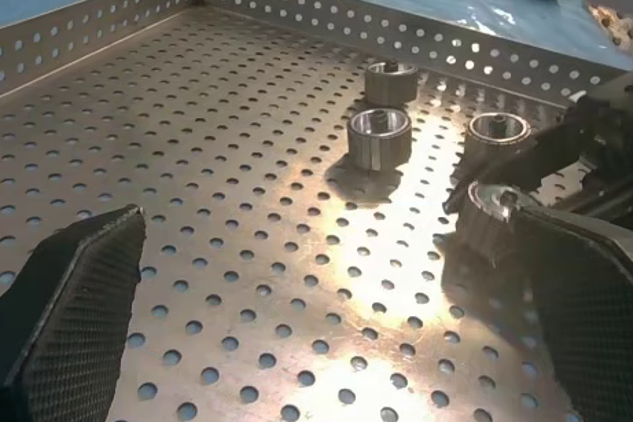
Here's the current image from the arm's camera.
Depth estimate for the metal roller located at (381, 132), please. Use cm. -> Roughly 31.4 centimeters from the viewpoint.
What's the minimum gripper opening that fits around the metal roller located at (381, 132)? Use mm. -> roughly 34 millimeters
